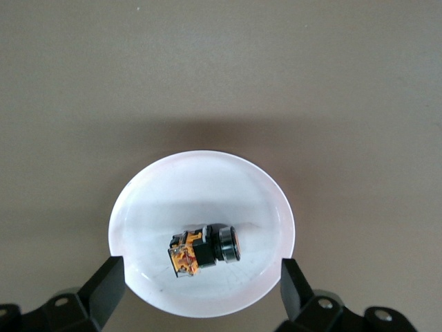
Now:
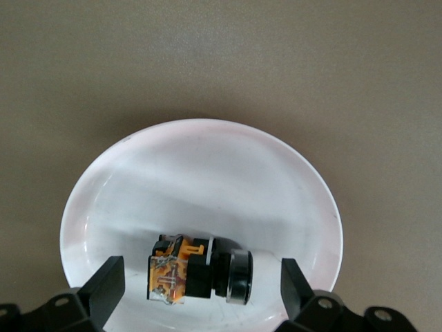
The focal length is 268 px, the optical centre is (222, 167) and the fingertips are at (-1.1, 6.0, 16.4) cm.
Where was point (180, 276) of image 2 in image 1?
[191, 255]
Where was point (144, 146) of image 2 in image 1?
[142, 183]
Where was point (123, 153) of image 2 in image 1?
[131, 192]
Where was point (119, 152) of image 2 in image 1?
[128, 193]
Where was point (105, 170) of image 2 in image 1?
[124, 206]
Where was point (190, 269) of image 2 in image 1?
[195, 249]
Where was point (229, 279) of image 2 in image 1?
[221, 248]
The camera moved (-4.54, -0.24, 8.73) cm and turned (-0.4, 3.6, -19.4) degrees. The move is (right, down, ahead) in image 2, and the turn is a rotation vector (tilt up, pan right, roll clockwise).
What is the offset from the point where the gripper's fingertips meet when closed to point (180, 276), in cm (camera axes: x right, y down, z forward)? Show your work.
Match in image 1: (191, 255)
Lens distortion: small
Corrected for the turn = (191, 255) rotated by (0.4, -3.6, 19.4) degrees = (147, 236)
Disparity in y = 236 − 276 = -40 px
Pixels from centre = 236 − 167 = 69 px
Depth = (focal length × move down − pixels from centre × move ahead) / disparity = (268 × (-0.24) − 69 × 8.73) / (-40) = (-64.32 − 602.37) / (-40) = -666.69 / (-40) = 16.7 cm
Right of the camera = (x − centre x) × depth / focal length = (180 − 222) × 16.7 / 268 = -2.6 cm
Down from the camera = (y − centre y) × depth / focal length = (276 − 167) × 16.7 / 268 = 6.8 cm
From the fingertips = (right, down, depth) − fingertips = (-2.6, 6.8, 16.7) − (-1.1, 6.0, 16.4) = (-1.5, 0.8, 0.3) cm
Between the fingers? yes
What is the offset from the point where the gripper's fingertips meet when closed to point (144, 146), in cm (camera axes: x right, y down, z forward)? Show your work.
Match in image 1: (142, 183)
Lens distortion: small
Corrected for the turn = (142, 183) rotated by (0.4, -3.6, 19.4) degrees = (123, 151)
Disparity in x = 123 − 144 = -21 px
Pixels from centre = 123 − 222 = -99 px
Depth = (focal length × move right − pixels from centre × move ahead) / disparity = (268 × (-4.54) − (-99) × 8.73) / (-21) = (-1216.72 − (-864.27)) / (-21) = -352.45 / (-21) = 16.8 cm
Right of the camera = (x − centre x) × depth / focal length = (144 − 222) × 16.8 / 268 = -4.9 cm
Down from the camera = (y − centre y) × depth / focal length = (146 − 167) × 16.8 / 268 = -1.3 cm
From the fingertips = (right, down, depth) − fingertips = (-4.9, -1.3, 16.8) − (-1.1, 6.0, 16.4) = (-3.8, -7.3, 0.4) cm
Between the fingers? no
